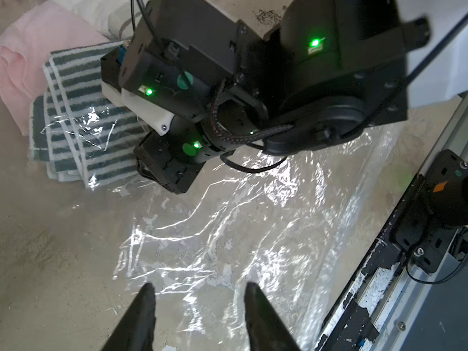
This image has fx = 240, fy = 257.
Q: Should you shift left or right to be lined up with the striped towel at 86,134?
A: Left!
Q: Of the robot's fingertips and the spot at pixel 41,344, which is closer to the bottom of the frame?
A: The spot at pixel 41,344 is nearer the bottom of the frame than the robot's fingertips.
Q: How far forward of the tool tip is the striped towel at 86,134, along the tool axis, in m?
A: 0.242 m in the pointing direction.
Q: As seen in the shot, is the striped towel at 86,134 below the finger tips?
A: No.
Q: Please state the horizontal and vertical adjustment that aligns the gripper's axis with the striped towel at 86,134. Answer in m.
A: The gripper should go 0.156 m to the left and 0.030 m down.
